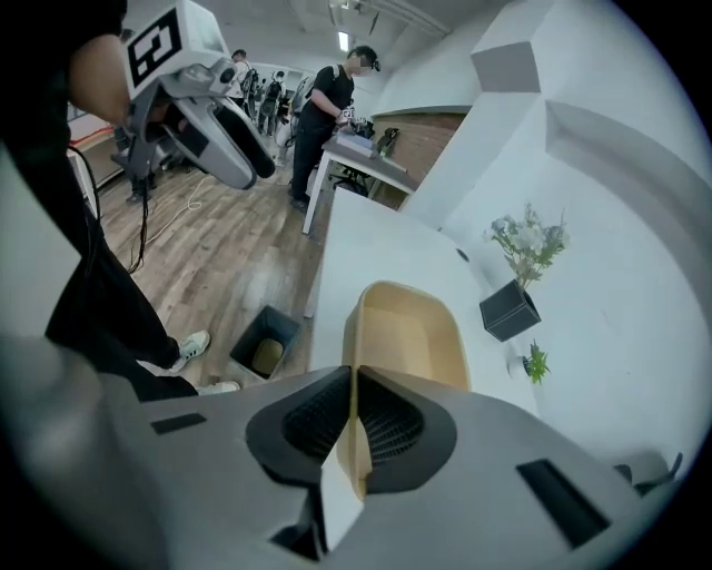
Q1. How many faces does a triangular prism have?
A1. A triangular prism has five faces.

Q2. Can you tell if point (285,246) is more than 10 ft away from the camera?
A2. no

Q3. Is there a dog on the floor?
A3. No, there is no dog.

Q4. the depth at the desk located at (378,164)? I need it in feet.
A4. 4.1 ft

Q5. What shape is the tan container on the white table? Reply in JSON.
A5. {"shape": "rounded rectangle"}

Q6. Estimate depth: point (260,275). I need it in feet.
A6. 3.4 ft

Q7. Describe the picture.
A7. A wide-angle view from a gripper shows a tan container on a white table, plants beside the wall, a bin on the wood-look floor, and people in the room.

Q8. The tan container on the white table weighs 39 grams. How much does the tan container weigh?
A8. The tan container weighs 39 grams.

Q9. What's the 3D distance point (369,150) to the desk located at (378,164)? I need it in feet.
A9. 0.4 ft

